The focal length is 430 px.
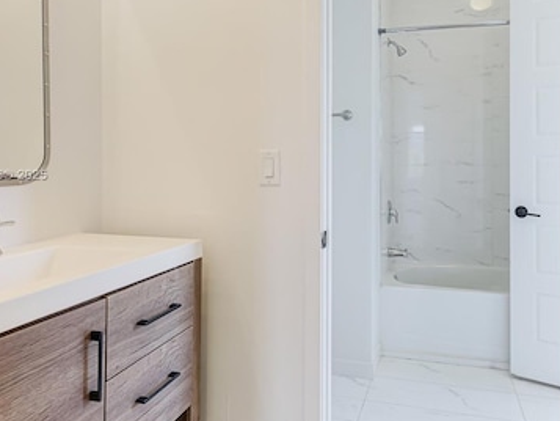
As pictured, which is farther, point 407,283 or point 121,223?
point 407,283

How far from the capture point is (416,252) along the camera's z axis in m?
3.39

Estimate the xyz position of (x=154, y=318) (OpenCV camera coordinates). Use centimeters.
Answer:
(-31, 27, 121)

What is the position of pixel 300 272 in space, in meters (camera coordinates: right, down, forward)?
(0.07, 0.19, 1.39)

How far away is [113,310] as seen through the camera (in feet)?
3.57

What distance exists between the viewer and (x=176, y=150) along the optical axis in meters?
1.55

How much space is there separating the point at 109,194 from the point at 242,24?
2.56 feet

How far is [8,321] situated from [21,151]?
73cm

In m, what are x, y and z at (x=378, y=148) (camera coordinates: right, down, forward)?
(0.62, -0.39, 2.57)

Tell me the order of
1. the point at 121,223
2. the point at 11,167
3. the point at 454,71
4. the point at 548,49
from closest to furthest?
the point at 11,167 < the point at 121,223 < the point at 548,49 < the point at 454,71

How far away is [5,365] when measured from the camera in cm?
86

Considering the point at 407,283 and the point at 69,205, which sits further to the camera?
the point at 407,283

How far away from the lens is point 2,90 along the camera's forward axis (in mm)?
1367

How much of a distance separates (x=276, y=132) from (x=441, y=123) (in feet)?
7.47

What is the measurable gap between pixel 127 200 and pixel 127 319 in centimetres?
63

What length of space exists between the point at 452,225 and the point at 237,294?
232 cm

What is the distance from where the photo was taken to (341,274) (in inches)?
94.5

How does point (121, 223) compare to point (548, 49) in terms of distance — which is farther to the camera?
point (548, 49)

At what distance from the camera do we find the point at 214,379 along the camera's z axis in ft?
5.09

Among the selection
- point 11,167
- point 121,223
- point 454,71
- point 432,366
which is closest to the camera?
point 11,167

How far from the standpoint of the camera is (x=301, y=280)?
139 cm

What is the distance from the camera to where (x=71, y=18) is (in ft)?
5.00

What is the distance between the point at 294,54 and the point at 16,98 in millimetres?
835
